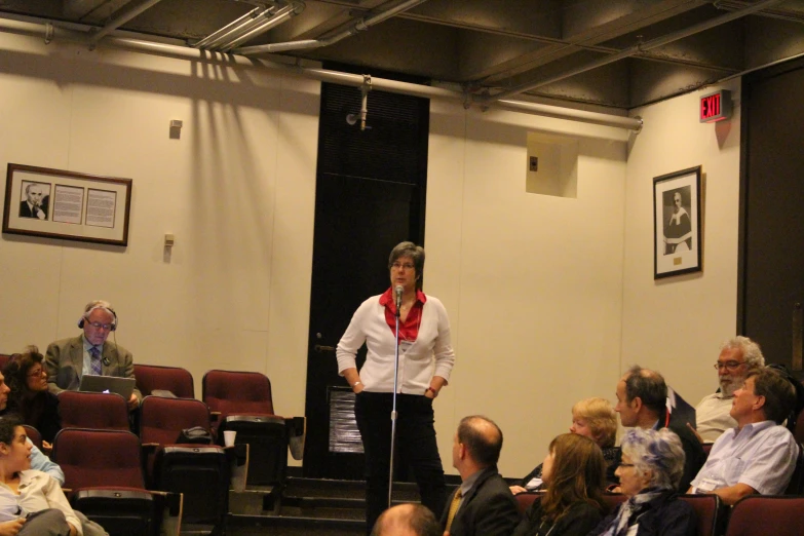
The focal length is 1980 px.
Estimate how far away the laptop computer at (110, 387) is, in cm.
1122.3
